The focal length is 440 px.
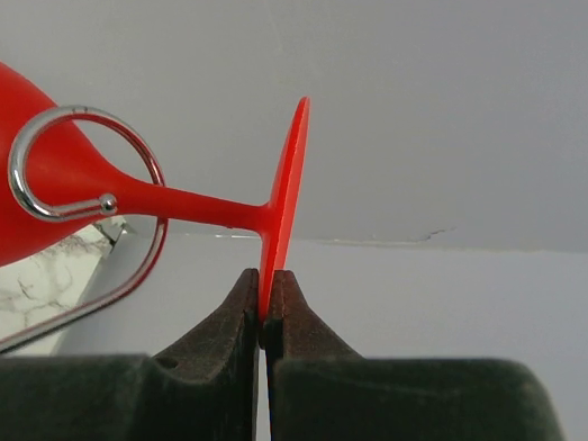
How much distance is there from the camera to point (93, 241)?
0.546m

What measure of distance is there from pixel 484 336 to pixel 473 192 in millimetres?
137

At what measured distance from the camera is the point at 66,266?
1.661 ft

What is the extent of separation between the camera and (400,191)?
0.428 m

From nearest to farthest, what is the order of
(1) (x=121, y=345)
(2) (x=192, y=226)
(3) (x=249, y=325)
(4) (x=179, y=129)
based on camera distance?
1. (3) (x=249, y=325)
2. (4) (x=179, y=129)
3. (1) (x=121, y=345)
4. (2) (x=192, y=226)

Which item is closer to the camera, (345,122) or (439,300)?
(345,122)

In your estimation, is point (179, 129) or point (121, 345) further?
point (121, 345)

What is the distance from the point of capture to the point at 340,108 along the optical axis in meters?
0.361

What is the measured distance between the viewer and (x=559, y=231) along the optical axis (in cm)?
41.9

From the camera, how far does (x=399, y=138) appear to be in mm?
373

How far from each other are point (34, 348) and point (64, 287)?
72mm

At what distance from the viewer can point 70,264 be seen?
511mm

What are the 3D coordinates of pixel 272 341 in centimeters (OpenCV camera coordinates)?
(-0.4, 2.4, 8.7)

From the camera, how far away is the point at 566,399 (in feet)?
1.220

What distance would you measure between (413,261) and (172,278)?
11.82 inches

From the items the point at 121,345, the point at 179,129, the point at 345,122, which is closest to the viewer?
the point at 345,122

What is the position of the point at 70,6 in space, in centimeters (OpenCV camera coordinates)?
(-17.2, -16.5, 33.5)

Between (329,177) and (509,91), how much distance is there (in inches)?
6.93

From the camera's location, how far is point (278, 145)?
1.362 feet

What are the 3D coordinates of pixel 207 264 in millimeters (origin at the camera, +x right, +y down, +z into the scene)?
(-111, 57, 564)

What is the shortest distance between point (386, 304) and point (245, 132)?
228mm

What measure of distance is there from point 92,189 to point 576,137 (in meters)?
0.346
